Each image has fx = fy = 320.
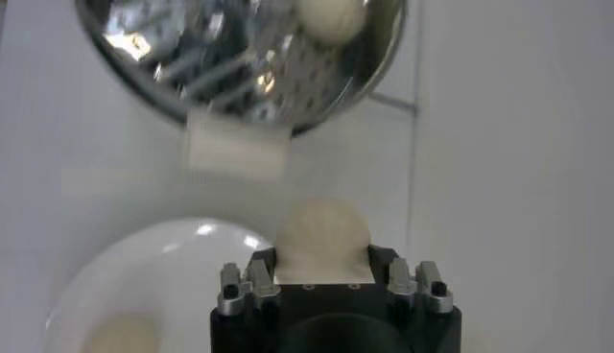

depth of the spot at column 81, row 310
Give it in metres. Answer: 0.363 m
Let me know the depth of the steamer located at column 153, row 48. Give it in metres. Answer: 0.282 m
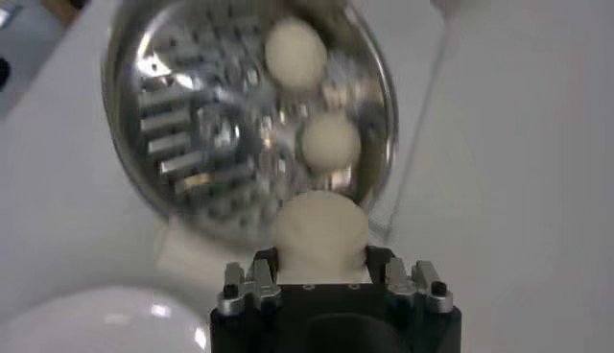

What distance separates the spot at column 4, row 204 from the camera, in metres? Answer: 0.371 m
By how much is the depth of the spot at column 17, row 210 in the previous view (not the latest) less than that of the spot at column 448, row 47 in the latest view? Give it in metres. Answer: 0.380 m
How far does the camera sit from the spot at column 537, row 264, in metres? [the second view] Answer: 0.401 m
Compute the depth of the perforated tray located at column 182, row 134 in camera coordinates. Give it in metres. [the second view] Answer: 0.325 m
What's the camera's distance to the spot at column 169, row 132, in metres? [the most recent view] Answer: 0.319 m
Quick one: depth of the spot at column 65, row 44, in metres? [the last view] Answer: 0.414 m
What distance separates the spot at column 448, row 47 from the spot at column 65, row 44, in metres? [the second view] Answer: 0.740 m
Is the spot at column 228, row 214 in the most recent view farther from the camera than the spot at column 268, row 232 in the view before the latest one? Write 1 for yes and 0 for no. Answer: 0
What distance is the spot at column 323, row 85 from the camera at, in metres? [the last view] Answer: 0.412 m
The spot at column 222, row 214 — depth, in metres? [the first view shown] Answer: 0.443 m
